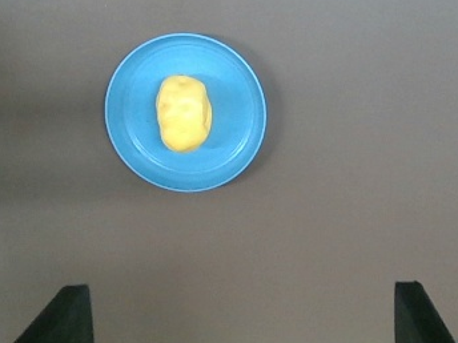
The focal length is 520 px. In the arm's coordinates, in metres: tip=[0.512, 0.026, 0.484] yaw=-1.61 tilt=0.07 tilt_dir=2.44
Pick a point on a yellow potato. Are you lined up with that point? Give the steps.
Yellow potato: pixel (184, 109)
Where the gripper would land: (282, 85)
Offset right in the image ≈ -0.111 m
Offset up in the image ≈ -0.020 m
Image right, in the arm's axes = (cos(yaw), sin(yaw)) = (cos(-1.61), sin(-1.61)) = (-0.039, -0.999)
Image up, in the arm's axes = (-sin(yaw), cos(yaw)) = (0.999, -0.039)
Move = offset right * image right + offset up * image up = -0.111 * (-0.039, -0.999) + (-0.020) * (0.999, -0.039) = (-0.016, 0.112) m
Target = tip + move = (0.512, 0.026) + (-0.016, 0.112) = (0.496, 0.138) m
Length of the move = sqrt((-0.016)^2 + 0.112^2) = 0.113 m
Lined up (within 0.02 m)? 0.113 >= 0.02, so no
